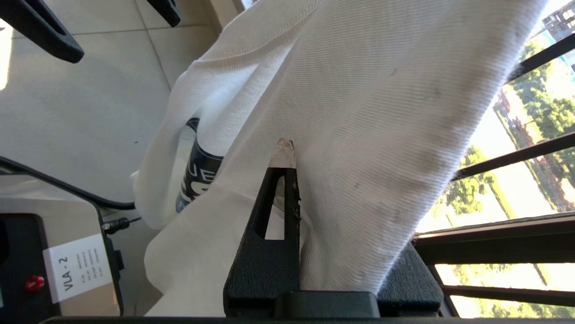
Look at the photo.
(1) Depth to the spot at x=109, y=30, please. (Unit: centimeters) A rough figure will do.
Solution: 95 cm from the camera.
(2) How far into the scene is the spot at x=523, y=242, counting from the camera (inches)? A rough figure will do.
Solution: It's about 21 in away.
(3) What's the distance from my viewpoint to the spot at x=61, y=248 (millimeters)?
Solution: Depth: 534 mm.
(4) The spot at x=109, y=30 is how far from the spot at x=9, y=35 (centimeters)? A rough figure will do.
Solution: Approximately 25 cm.
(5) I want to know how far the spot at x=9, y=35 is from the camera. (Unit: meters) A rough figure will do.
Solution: About 0.81 m.
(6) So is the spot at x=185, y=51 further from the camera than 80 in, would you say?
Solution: no
